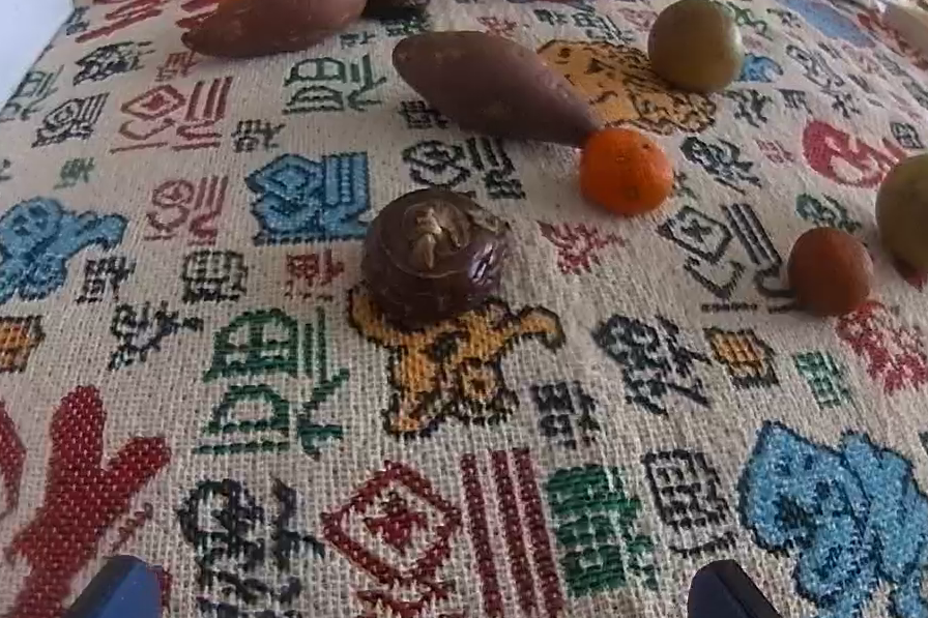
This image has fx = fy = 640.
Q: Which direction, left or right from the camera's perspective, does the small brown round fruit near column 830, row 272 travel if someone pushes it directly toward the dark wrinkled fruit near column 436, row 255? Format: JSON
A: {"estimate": "left"}
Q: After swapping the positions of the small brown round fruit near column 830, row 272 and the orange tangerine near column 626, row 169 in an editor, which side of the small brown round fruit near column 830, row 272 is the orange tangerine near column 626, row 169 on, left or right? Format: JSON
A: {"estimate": "right"}
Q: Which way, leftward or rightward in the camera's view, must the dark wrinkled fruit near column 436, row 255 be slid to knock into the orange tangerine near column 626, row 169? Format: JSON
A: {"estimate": "rightward"}
